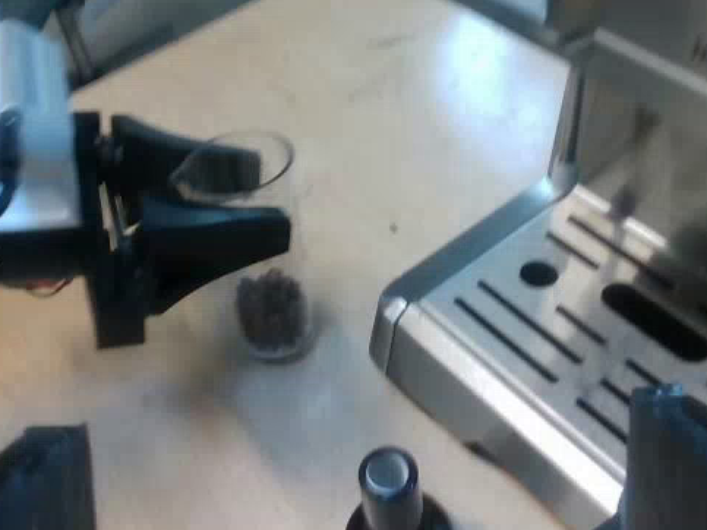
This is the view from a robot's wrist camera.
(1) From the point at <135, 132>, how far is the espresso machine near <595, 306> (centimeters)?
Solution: Roughly 23.3 centimeters in a straight line.
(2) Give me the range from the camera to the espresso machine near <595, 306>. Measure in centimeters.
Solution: Roughly 42.5 centimeters.
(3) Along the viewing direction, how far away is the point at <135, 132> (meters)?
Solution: I'd say 0.425 meters.
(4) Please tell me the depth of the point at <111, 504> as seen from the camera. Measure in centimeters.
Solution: Somewhere near 44.8 centimeters.
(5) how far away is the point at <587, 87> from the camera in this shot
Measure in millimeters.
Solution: I'd say 409 millimeters.
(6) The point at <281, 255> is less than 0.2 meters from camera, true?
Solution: no
